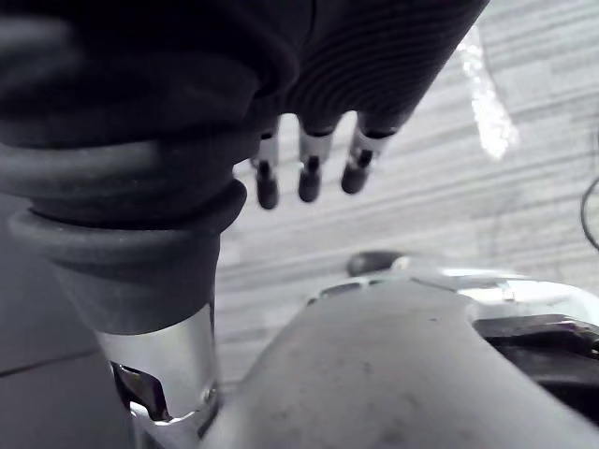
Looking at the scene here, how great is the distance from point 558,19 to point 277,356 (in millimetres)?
762

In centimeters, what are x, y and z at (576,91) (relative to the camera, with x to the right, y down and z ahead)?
(50.2, -25.4, 48.7)

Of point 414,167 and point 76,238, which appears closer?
point 76,238

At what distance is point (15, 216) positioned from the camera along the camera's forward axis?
0.063 m

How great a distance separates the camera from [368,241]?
0.584 meters

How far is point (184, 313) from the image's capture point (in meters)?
0.082

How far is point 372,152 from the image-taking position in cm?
14.7

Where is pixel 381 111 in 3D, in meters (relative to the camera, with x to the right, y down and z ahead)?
(0.033, -0.045, 0.103)

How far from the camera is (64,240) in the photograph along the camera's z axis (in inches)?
2.37

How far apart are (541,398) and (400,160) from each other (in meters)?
0.527

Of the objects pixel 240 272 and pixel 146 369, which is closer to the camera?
pixel 146 369

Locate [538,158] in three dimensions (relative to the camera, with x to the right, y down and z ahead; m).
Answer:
(0.438, -0.136, 0.498)

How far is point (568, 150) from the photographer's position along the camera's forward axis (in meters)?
0.485

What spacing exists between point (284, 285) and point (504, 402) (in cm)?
54.0

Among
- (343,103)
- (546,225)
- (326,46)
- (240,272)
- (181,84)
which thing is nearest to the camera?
(181,84)

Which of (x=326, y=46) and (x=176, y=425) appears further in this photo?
(x=176, y=425)

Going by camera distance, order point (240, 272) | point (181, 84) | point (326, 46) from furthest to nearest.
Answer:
point (240, 272), point (326, 46), point (181, 84)

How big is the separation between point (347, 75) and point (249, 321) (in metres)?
0.631

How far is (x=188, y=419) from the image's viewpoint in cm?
10.2

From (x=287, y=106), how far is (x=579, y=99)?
0.671m

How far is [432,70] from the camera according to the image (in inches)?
3.39

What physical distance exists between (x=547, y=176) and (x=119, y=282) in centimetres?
65.7

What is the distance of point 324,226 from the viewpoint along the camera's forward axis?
0.616m
